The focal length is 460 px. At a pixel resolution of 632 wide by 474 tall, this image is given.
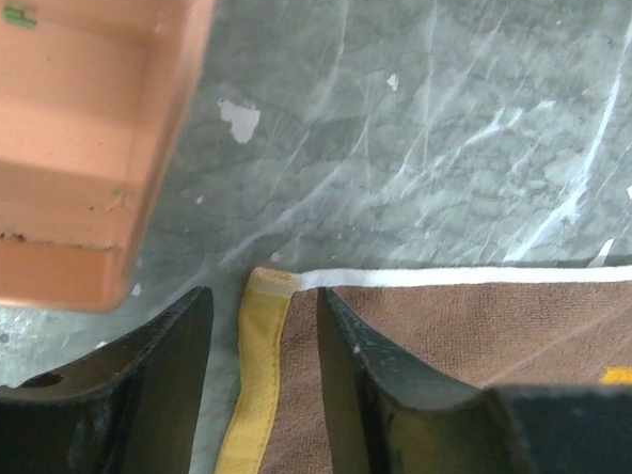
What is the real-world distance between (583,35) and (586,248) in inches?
3.52

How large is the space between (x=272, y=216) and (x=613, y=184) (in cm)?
15.5

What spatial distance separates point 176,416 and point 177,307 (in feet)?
0.102

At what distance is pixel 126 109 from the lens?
0.124m

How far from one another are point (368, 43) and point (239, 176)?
2.33 inches

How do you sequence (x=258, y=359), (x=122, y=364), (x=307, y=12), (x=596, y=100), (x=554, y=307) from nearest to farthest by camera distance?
(x=122, y=364) → (x=307, y=12) → (x=258, y=359) → (x=596, y=100) → (x=554, y=307)

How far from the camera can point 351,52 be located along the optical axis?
0.147 meters

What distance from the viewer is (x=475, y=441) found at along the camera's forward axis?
1.41 inches

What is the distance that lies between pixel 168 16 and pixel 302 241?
8.0cm

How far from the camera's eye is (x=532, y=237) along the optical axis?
0.652 ft

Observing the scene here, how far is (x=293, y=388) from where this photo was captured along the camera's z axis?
17.3 centimetres

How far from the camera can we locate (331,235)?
162 mm

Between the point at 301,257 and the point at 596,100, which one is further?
the point at 596,100

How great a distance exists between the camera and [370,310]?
0.577 ft

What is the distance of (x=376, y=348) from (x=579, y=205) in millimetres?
152

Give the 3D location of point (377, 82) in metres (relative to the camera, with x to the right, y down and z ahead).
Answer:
(0.020, -0.051, 0.153)

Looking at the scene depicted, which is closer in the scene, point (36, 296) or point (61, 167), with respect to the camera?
point (36, 296)

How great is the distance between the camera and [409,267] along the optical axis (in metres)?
0.179

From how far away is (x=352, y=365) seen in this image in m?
0.086

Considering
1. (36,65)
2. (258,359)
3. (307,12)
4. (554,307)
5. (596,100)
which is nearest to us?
(36,65)

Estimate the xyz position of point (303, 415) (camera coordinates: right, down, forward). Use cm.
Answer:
(-0.5, 7.0, 17.9)

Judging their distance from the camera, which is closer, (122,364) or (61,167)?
(122,364)

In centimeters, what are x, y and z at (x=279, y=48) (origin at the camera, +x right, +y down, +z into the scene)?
(-1.1, -5.7, 13.8)
